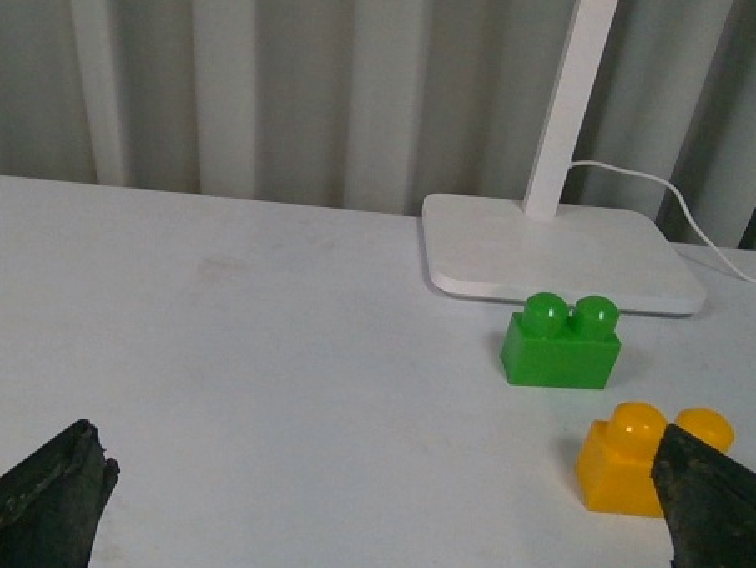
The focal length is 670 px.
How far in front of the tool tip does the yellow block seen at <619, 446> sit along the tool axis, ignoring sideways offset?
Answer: 174 mm
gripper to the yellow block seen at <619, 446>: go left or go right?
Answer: Right
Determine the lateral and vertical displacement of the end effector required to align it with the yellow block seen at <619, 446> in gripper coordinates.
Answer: Right: 144 mm, then down: 147 mm
